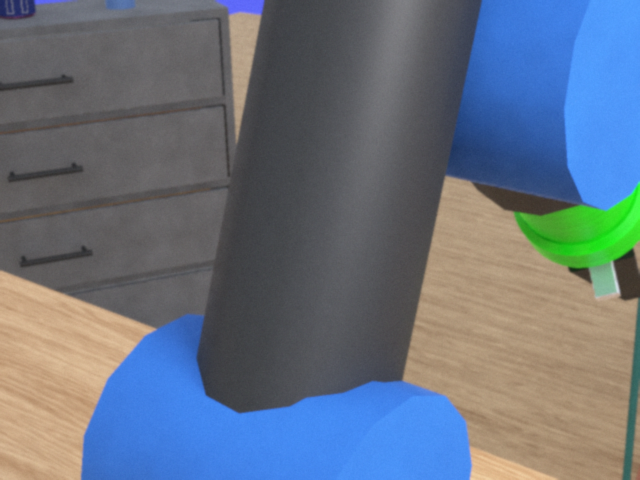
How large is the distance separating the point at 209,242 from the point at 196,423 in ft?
5.62

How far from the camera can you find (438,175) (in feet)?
1.31

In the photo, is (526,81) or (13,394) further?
(13,394)

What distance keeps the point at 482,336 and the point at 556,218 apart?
6.643ft

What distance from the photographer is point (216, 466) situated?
0.38 metres

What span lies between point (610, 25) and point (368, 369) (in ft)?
0.50

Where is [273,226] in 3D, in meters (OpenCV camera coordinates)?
(-0.016, -0.005, 0.384)

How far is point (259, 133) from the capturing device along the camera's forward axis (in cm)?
39.1

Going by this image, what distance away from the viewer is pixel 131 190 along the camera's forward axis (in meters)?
2.00

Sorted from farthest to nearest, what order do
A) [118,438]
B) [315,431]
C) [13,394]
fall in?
[13,394] > [118,438] > [315,431]

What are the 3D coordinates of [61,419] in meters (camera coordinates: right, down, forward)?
(-0.186, 0.129, 0.800)

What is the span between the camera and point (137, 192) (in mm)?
2011

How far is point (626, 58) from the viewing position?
41.7 centimetres

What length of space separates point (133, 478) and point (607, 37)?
23.5cm

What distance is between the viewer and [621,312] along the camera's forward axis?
8.576 feet

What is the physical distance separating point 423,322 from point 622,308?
18.87 inches

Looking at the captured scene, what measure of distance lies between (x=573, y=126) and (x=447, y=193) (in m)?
3.04

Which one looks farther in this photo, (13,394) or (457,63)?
(13,394)

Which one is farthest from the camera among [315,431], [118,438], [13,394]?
[13,394]

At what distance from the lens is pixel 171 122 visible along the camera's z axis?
1991 millimetres

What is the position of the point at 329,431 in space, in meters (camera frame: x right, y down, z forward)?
(0.003, 0.064, 0.372)

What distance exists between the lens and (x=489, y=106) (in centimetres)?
40.6

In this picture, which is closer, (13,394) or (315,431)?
(315,431)
